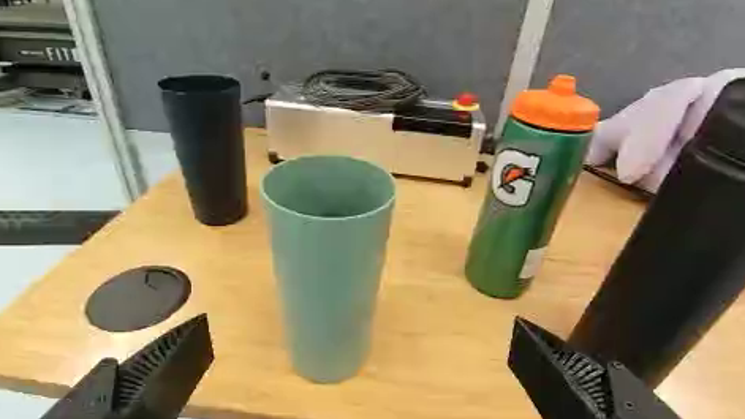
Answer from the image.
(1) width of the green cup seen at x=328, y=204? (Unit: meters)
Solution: about 0.070 meters
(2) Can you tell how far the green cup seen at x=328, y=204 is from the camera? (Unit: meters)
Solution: about 0.298 meters
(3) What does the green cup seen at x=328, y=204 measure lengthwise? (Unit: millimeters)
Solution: about 176 millimeters
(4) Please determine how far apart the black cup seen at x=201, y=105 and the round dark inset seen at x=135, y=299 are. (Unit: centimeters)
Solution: about 20.8 centimeters
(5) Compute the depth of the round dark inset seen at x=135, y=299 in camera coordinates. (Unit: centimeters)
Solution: about 36.9 centimeters
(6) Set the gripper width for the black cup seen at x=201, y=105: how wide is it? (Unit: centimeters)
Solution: about 7.3 centimeters
